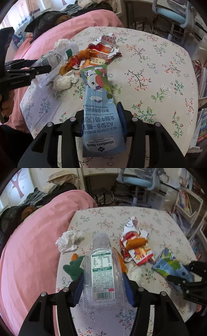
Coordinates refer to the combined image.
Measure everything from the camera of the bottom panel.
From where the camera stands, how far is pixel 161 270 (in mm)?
144

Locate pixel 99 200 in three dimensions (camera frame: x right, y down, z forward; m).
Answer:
(-0.056, -0.876, 1.053)

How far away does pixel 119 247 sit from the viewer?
201 millimetres

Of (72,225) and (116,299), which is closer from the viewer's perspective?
(116,299)

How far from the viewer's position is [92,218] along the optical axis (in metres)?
0.269

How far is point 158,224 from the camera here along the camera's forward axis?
0.244 m

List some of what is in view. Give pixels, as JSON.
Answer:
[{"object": "clear plastic bottle", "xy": [102, 266]}]

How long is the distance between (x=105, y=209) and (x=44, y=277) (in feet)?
1.072

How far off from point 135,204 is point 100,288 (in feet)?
3.344

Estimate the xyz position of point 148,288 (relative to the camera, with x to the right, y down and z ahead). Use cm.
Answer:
(9.8, 7.4, 14.2)

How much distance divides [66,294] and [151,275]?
17.3cm

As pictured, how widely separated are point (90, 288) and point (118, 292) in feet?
0.120

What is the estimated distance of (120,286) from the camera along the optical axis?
95 millimetres

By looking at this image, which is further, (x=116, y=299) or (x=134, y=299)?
(x=116, y=299)

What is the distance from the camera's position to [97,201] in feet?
3.513

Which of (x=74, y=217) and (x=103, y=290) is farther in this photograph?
(x=74, y=217)

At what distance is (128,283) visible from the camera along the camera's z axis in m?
0.086

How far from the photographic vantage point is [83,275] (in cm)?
11.0
